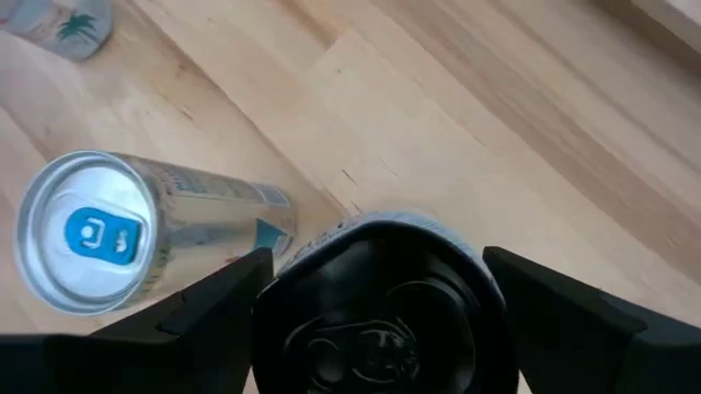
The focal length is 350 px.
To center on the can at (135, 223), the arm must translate left.
